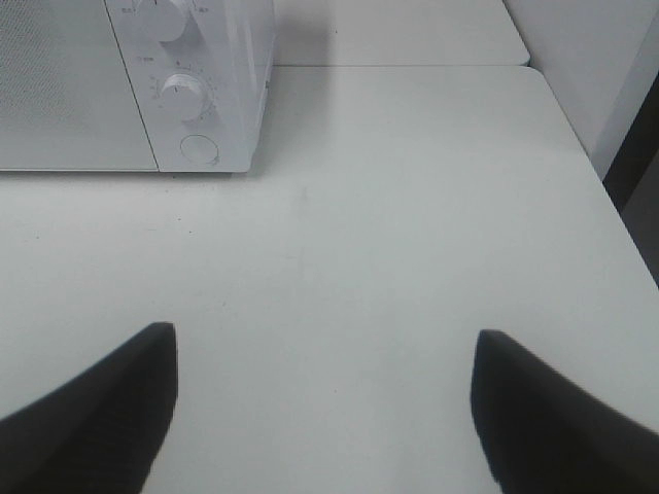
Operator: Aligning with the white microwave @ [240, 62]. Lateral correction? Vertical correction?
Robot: 7.1 cm left and 4.6 cm up.
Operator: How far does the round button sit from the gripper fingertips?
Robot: About 40.9 cm.
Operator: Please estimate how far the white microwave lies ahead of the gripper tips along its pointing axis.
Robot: About 37.8 cm.
